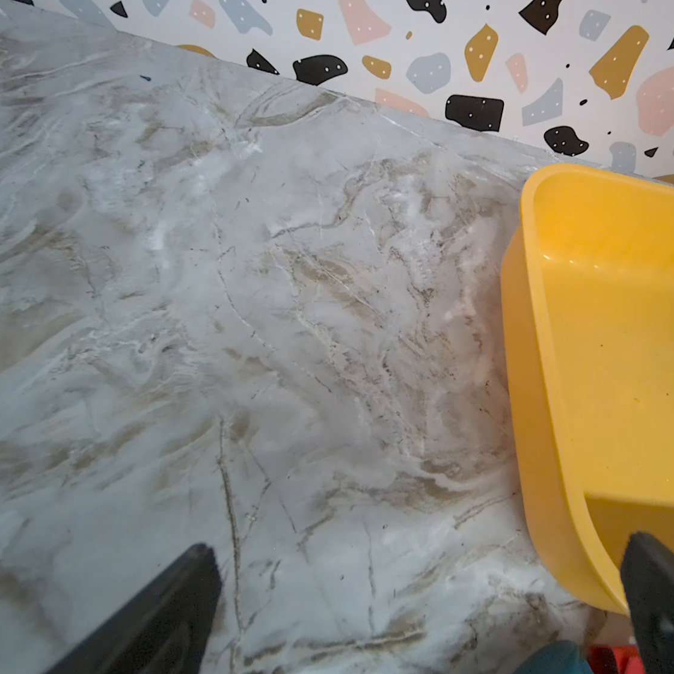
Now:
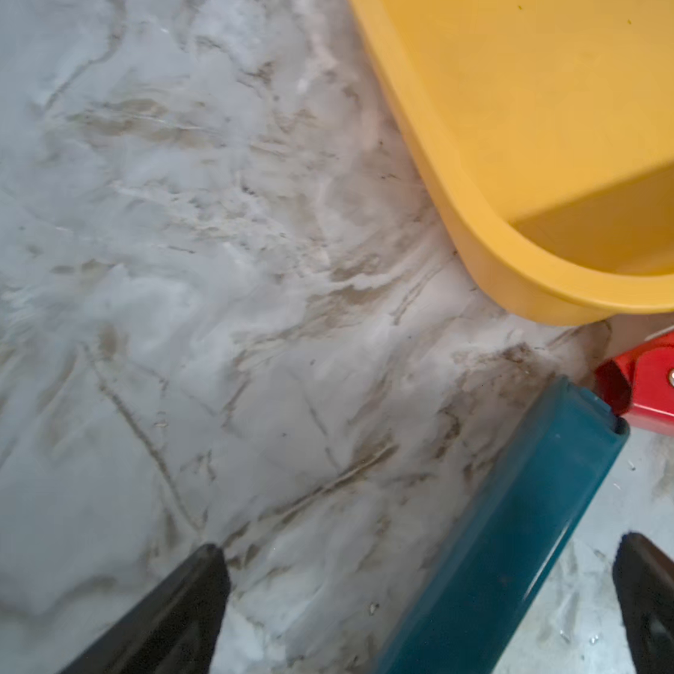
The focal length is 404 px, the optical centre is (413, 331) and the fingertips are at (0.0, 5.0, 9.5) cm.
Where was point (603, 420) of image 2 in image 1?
out of view
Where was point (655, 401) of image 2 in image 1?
out of view
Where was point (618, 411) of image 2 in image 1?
out of view
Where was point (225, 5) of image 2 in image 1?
[417, 238]
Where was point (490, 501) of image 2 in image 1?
out of view
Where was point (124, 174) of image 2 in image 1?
[306, 309]
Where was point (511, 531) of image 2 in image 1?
out of view
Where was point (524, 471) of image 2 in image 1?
out of view
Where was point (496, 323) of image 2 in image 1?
[527, 567]
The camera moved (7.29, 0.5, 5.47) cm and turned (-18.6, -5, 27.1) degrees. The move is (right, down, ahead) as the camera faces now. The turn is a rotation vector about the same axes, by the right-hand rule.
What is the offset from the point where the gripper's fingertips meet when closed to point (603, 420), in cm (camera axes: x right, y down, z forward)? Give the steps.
Same point in image 1: out of view, so can't triangulate
Depth: about 13.1 cm
Right of the camera: about 6.2 cm
Down from the camera: about 2.7 cm
From the fingertips = (right, down, depth) - fingertips = (6.2, 2.7, 13.1) - (0.0, 5.0, 9.5) = (6.2, -2.3, 3.6) cm
Would the fingertips close on that exact spot? no
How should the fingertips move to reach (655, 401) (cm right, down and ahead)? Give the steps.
Same point in image 1: out of view, so can't triangulate
Depth: about 13.5 cm
Right of the camera = (x - centre x) * depth / focal length = (655 - 413) * 13.5 / 404 = 8.1 cm
Down from the camera = (y - centre y) * depth / focal length = (401 - 331) * 13.5 / 404 = 2.3 cm
From the fingertips = (right, down, depth) - fingertips = (8.1, 2.3, 13.5) - (0.0, 5.0, 9.5) = (8.1, -2.7, 4.0) cm
Would the fingertips close on that exact spot? no
